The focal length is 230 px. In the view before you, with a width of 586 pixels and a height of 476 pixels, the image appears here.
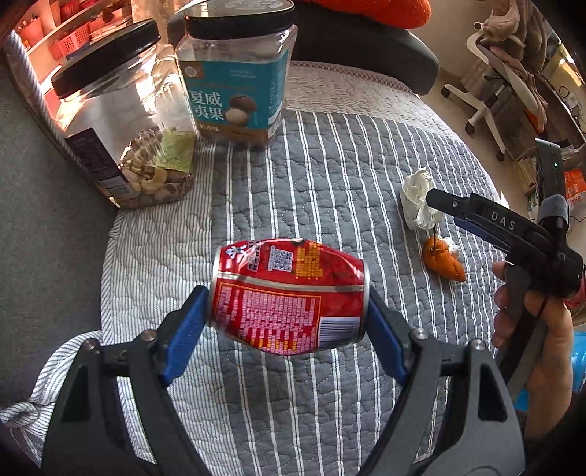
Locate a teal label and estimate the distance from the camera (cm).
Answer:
(234,80), 15.1 cm

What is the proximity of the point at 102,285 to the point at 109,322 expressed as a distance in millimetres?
36

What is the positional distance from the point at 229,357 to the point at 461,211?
230mm

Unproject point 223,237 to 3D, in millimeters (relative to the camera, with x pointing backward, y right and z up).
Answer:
(-204, -55, -6)

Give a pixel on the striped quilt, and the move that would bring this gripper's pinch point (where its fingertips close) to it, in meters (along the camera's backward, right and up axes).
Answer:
(329, 154), offset (-0.116, 0.055, 0.123)

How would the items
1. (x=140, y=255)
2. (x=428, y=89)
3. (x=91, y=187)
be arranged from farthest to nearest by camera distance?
(x=428, y=89), (x=140, y=255), (x=91, y=187)

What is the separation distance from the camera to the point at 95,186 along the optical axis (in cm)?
15.2

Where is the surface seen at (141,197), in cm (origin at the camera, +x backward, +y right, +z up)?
(-18.9, -13.9, 3.3)

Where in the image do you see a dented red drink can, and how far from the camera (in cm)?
(289, 297), 10.1 cm

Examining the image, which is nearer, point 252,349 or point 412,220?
point 252,349

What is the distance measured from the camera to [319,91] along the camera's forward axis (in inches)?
11.37

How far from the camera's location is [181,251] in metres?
0.195

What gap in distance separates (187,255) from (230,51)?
0.582ft

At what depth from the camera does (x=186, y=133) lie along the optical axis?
22.0 centimetres

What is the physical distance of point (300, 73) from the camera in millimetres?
300

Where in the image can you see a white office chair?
[483, 110]

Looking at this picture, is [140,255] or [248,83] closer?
[248,83]

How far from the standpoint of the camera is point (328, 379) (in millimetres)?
170

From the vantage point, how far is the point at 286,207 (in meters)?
0.223

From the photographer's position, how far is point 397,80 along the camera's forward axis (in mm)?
345

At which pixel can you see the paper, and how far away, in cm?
(418, 201), 20.8 cm

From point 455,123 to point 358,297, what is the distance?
1306 millimetres
